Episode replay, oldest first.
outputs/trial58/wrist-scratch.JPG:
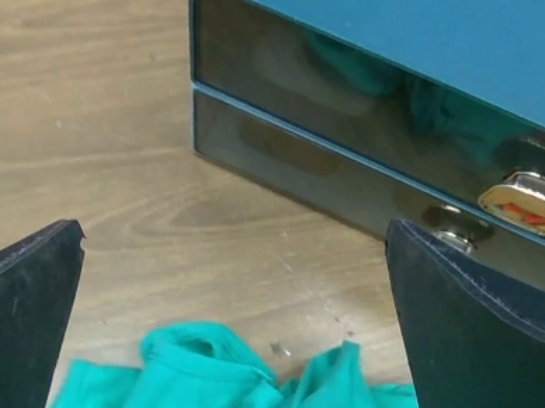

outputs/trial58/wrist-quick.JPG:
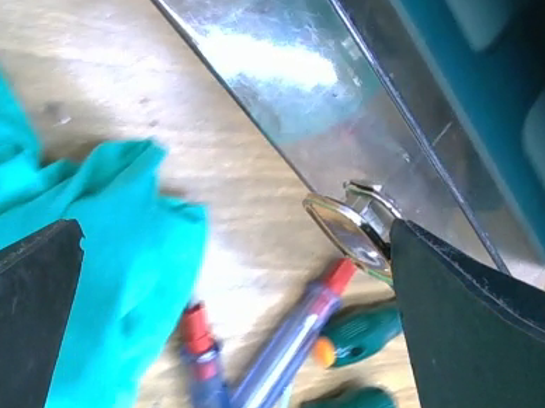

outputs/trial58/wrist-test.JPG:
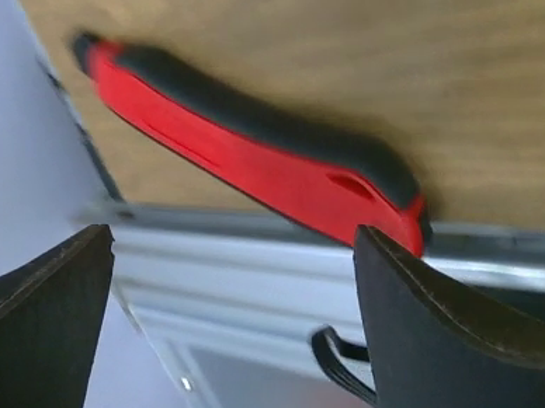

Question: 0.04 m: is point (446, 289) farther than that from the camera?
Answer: yes

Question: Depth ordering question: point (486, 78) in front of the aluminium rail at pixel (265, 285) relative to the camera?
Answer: yes

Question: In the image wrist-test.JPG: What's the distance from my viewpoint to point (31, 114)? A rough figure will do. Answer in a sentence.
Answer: It's 0.29 m away.

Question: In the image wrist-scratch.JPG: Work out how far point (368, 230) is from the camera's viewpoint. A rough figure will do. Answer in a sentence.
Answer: It's roughly 0.35 m from the lens.

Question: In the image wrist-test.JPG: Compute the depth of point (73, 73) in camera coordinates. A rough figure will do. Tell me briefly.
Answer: About 0.24 m.

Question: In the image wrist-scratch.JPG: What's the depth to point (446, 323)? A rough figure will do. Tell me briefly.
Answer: Approximately 0.11 m.

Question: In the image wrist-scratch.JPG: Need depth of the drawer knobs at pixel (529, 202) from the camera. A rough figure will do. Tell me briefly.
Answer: 0.24 m.

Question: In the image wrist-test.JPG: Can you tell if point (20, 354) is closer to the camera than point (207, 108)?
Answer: yes

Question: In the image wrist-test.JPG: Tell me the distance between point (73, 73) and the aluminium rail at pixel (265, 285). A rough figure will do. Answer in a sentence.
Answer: They're about 0.13 m apart.

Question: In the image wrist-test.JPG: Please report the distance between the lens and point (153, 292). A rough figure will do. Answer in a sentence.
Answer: Point (153, 292) sits about 0.33 m away.

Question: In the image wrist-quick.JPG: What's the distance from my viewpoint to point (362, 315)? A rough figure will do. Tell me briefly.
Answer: Estimated at 0.33 m.

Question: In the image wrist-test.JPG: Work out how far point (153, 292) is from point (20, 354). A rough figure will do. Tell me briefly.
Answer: Approximately 0.25 m.

